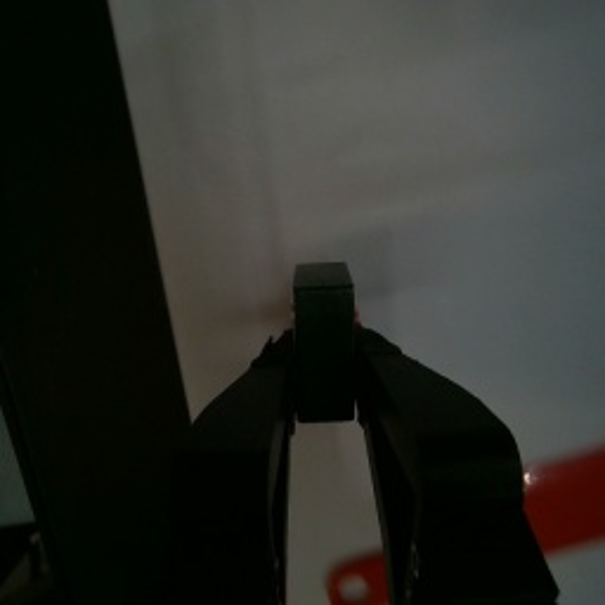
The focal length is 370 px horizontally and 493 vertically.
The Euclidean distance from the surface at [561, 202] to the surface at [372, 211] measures 94 mm.
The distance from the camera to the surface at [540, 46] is 172 mm.
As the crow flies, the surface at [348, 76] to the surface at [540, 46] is 90 mm.
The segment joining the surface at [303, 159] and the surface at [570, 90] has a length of 130 mm.
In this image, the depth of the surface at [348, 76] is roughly 185 mm.
